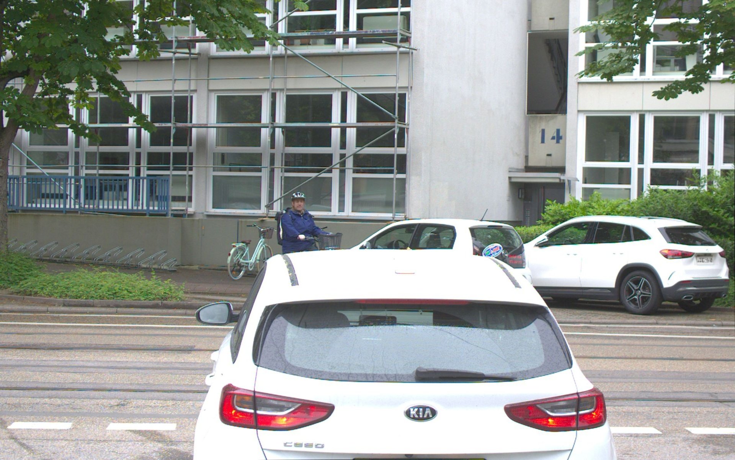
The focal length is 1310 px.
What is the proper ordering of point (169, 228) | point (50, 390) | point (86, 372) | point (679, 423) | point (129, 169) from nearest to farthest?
point (679, 423), point (50, 390), point (86, 372), point (169, 228), point (129, 169)

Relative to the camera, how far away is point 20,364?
41.0 feet

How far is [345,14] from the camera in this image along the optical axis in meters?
30.0

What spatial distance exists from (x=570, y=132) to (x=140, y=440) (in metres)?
28.1

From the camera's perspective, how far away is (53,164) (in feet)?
112

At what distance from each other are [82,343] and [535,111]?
76.6ft

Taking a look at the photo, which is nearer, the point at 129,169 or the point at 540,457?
the point at 540,457

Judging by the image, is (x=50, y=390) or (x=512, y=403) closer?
(x=512, y=403)

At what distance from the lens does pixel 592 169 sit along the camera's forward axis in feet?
114

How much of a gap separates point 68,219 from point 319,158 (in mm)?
7897

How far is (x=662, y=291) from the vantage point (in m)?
20.8

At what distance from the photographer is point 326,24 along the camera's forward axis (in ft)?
116

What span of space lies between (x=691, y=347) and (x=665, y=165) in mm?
18924

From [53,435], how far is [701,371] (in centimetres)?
692

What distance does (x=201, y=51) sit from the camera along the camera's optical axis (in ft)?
103

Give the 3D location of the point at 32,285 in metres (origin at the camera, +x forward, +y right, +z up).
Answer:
(20.37, -5.16, -0.92)

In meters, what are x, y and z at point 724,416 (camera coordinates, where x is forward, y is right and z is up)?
(10.49, 2.87, -1.51)

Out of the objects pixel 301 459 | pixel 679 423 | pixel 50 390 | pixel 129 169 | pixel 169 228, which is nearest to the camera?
pixel 301 459

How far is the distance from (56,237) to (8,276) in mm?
9501

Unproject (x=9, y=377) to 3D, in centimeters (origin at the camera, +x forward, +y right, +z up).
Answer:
(1160, -314, -133)

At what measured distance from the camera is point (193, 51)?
32.1 metres

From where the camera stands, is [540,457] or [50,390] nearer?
[540,457]

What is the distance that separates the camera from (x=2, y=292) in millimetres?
20734
